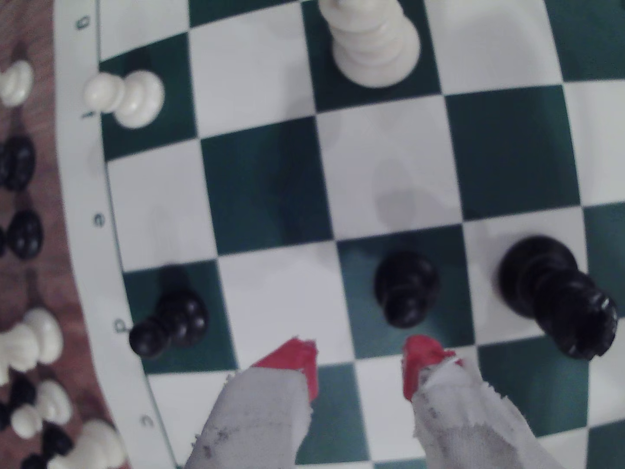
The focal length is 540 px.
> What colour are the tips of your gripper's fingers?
The tips of my gripper's fingers are red.
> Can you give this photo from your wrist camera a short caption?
A gripper reaches down over a chessboard with a few pieces still in play.
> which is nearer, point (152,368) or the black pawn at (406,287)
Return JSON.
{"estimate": "black pawn at (406,287)"}
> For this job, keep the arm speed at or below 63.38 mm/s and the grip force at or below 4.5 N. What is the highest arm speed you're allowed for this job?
The highest arm speed I'm allowed is 63.38 mm/s.
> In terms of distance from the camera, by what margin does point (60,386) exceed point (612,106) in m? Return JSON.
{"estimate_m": 0.05}
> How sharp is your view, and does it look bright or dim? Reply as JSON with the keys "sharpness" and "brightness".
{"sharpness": "slightly soft", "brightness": "somewhat dim"}
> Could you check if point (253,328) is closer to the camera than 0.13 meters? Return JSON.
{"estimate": false}
